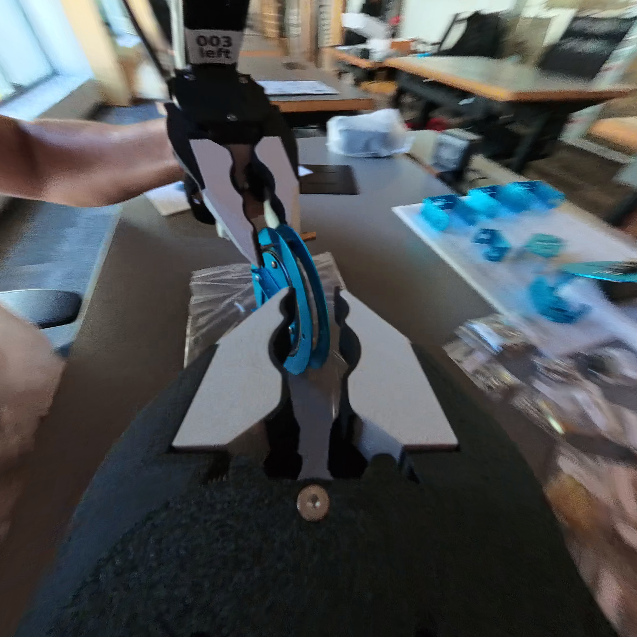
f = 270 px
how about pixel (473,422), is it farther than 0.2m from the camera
no
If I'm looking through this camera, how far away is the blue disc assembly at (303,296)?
0.169m
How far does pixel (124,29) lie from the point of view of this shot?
3.882m
